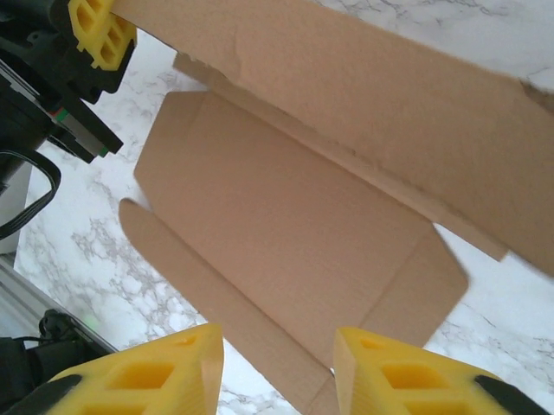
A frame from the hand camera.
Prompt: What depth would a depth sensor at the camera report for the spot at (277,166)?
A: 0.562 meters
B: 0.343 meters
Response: B

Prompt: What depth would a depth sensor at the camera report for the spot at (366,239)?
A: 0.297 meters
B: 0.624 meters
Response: A

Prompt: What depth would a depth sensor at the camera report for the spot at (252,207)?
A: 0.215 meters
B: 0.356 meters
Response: B

